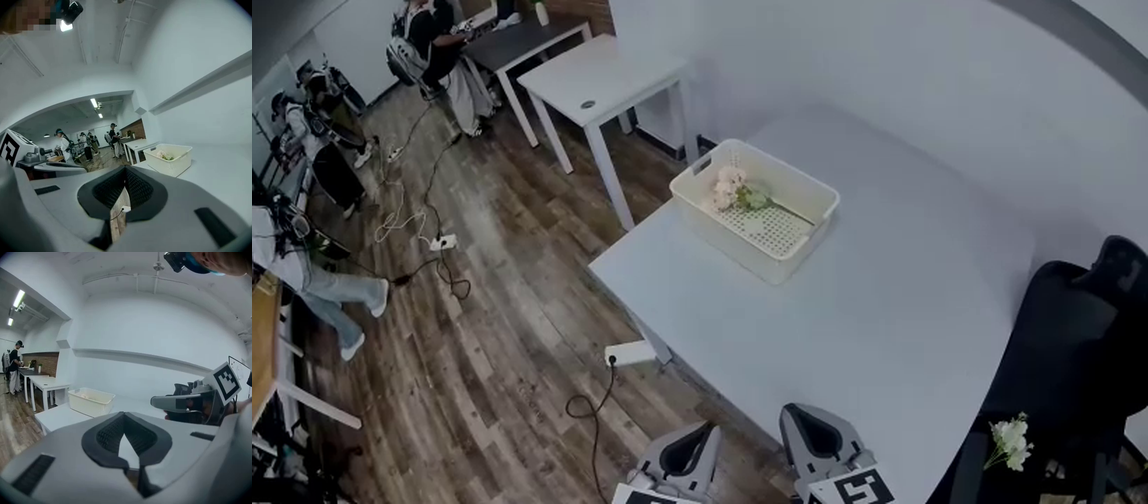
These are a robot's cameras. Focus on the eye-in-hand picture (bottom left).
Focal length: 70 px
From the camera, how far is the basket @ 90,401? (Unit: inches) 19.1 inches
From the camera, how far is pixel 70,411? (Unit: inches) 19.0 inches
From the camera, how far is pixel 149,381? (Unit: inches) 50.2 inches
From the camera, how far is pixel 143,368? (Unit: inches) 50.7 inches
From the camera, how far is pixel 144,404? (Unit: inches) 36.5 inches
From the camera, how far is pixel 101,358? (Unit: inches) 54.6 inches
